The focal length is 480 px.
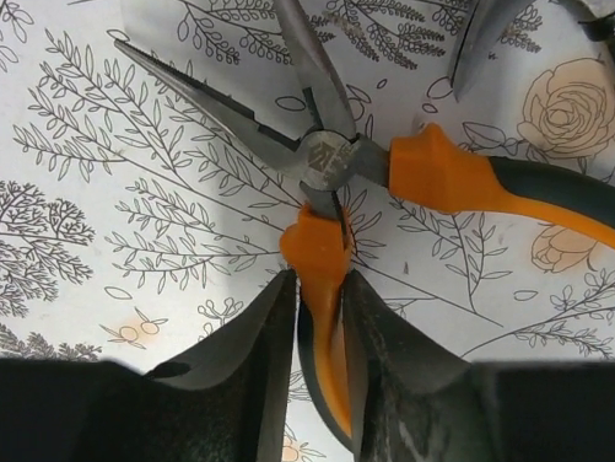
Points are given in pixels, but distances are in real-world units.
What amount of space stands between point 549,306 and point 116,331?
0.481 ft

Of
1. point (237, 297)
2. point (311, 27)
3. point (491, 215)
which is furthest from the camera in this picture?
point (237, 297)

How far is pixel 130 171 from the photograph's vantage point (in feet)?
0.46

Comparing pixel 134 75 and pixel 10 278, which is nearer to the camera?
pixel 134 75

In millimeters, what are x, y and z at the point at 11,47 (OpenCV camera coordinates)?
(-79, -49, 128)

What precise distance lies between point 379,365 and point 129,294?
11.3cm

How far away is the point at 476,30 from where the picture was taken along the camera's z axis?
0.334 ft

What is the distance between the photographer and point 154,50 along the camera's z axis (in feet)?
0.41

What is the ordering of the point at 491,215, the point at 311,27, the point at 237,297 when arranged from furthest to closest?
the point at 237,297, the point at 491,215, the point at 311,27

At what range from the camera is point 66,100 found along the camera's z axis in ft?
0.44

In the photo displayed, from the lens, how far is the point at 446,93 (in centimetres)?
12.1

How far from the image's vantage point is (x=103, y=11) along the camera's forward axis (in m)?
0.12

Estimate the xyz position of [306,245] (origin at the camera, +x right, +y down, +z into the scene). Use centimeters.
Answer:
(0.0, 0.4, 12.7)

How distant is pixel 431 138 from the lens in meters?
0.11

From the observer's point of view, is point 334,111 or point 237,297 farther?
point 237,297

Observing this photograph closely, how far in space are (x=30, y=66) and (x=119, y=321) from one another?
8.7 cm

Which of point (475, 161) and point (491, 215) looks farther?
point (491, 215)

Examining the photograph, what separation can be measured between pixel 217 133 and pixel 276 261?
43 mm

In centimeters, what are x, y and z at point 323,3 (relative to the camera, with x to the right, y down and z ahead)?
(0.4, -5.5, 11.4)

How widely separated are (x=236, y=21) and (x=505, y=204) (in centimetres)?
7.9

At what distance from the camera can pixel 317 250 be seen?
5.01 inches

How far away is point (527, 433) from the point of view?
0.03 m

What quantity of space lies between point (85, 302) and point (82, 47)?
0.09 metres
